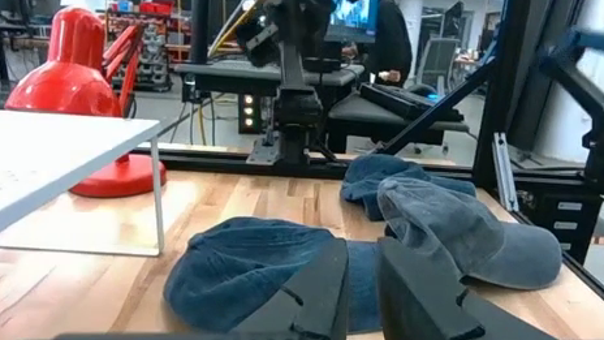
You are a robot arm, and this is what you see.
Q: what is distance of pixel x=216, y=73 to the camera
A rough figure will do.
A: Pixel x=216, y=73 sits about 1.01 m away.
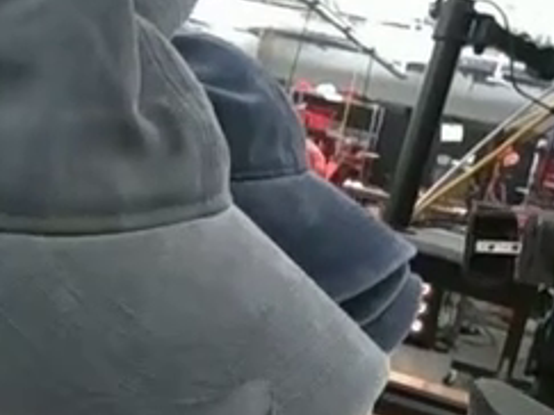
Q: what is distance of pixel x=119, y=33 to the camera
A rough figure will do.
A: Pixel x=119, y=33 sits about 0.22 m away.
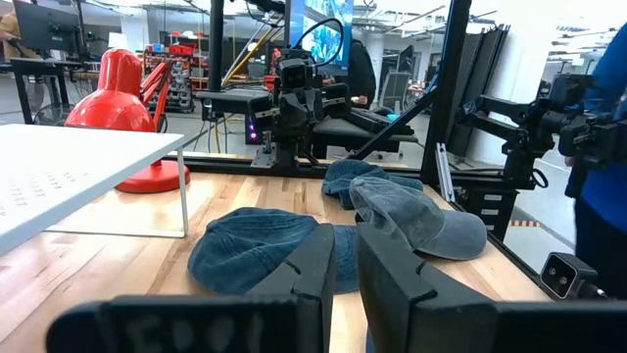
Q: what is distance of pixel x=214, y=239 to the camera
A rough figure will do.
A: Pixel x=214, y=239 sits about 0.37 m away.
